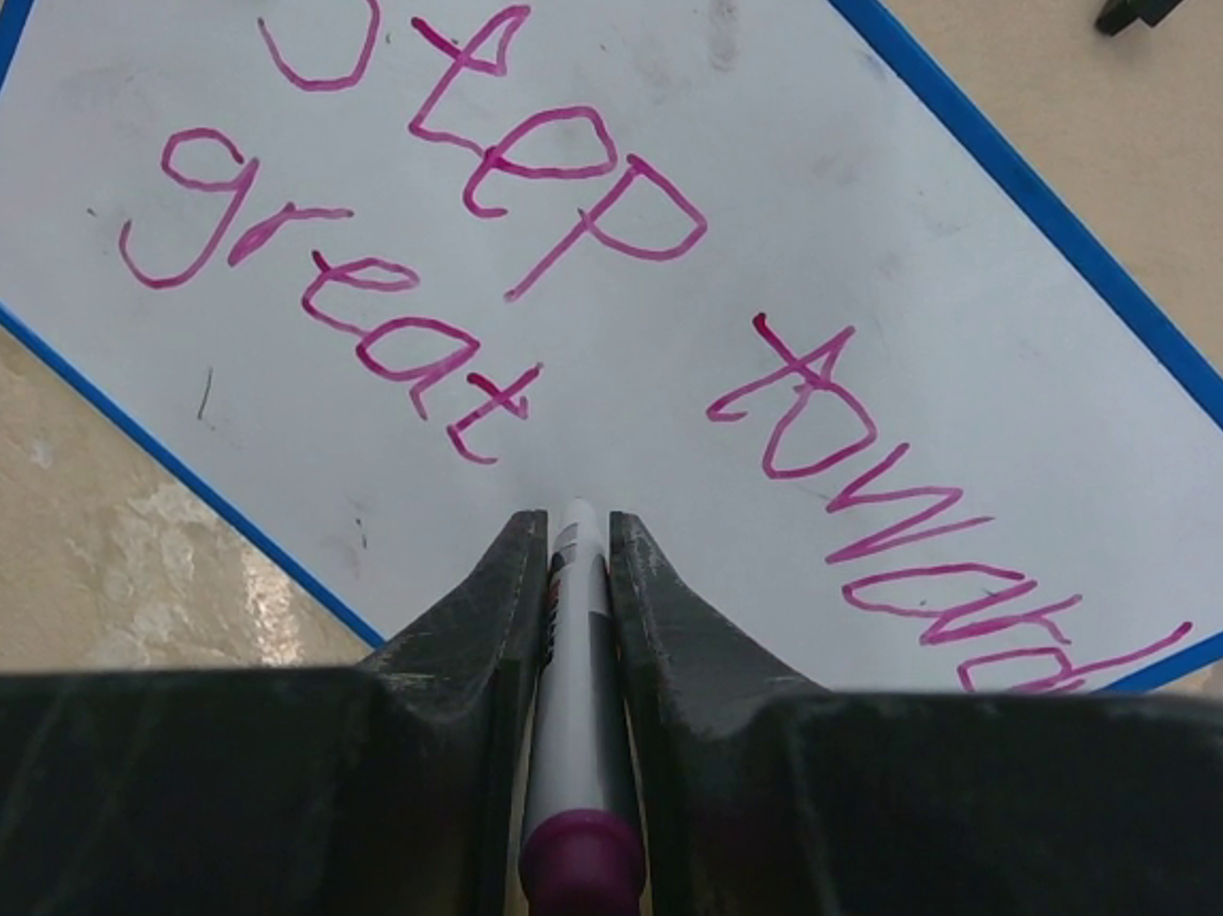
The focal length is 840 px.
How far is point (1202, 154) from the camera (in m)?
0.307
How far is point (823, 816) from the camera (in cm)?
3.5
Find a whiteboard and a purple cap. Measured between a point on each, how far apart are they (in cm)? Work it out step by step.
Whiteboard: at (435, 226), depth ≈ 19.8 cm
Purple cap: at (582, 863), depth ≈ 6.8 cm
Offset across the image ≈ 9.0 cm
Depth offset = 19.8 − 6.8 = 13.0 cm
Straight-line distance = √(offset across the image² + depth offset²) = √(9.0² + 13.0²) = 15.8 cm
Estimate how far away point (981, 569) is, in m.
0.197
